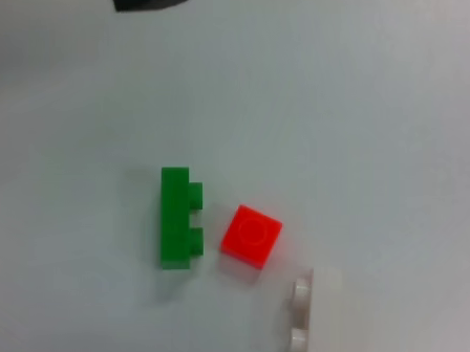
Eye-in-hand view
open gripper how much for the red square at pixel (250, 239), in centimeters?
about 1.5 cm
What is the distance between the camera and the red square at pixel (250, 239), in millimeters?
about 207 mm
